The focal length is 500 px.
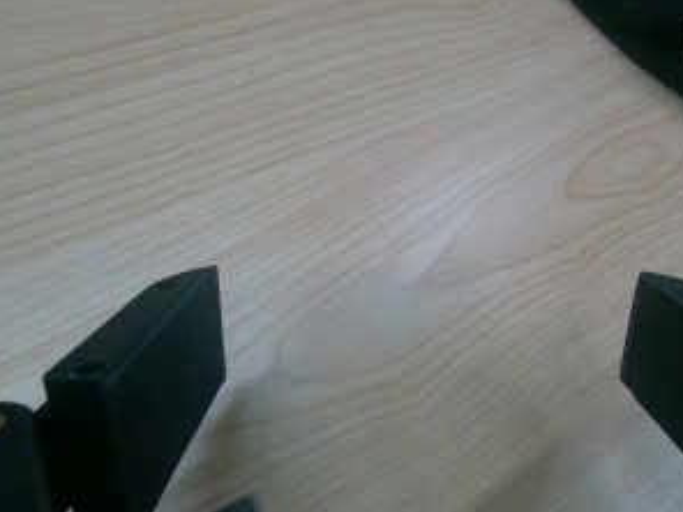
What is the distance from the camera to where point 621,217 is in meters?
0.14

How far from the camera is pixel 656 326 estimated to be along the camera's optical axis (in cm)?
8.1

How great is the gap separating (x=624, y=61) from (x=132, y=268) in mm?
189

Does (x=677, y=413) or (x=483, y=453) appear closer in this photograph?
(x=677, y=413)

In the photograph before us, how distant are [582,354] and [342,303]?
58mm

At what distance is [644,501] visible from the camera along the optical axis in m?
0.10

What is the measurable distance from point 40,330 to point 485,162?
0.12m

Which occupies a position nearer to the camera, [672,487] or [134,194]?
[672,487]

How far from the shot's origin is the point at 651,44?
180 millimetres

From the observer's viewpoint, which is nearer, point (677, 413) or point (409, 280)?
point (677, 413)

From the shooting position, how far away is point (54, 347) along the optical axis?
11.2cm

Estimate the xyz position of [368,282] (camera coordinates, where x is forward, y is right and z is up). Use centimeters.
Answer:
(12.4, 0.7, -0.7)

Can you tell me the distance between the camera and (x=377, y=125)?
6.21 inches

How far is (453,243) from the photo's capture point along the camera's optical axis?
13.2 cm

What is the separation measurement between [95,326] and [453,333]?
8.1 centimetres

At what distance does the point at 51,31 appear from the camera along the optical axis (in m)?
0.18

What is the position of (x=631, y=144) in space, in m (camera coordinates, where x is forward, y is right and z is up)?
(0.158, 0.096, 0.037)

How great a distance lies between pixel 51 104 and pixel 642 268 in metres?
0.18

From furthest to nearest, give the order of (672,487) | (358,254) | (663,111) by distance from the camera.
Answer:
(663,111) → (358,254) → (672,487)

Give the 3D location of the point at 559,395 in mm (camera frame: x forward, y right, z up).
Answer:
(108, 49, -31)

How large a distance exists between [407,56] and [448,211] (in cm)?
7.4

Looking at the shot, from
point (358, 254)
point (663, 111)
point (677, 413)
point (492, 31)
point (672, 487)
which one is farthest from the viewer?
point (492, 31)

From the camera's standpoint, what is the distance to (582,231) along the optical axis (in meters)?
0.14
